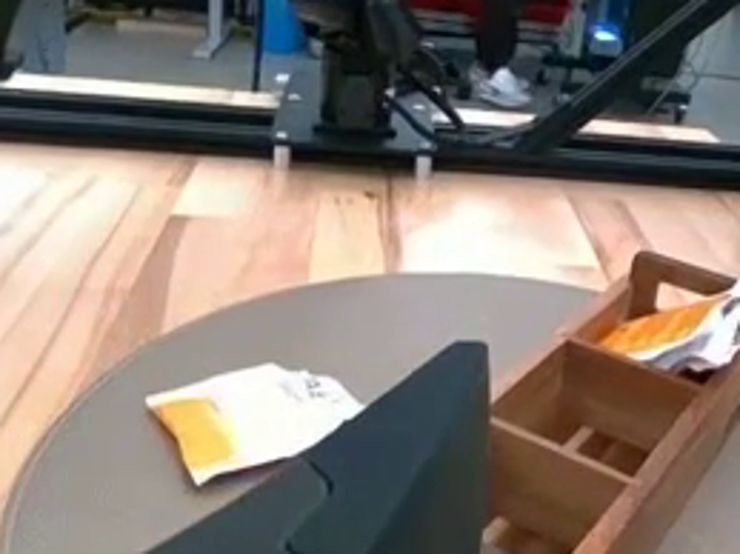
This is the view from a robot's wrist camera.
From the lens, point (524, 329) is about 0.511 m away.
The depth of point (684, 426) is 0.349 m.
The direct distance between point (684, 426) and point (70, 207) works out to 0.432 m.
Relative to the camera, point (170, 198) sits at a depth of 0.654 m.
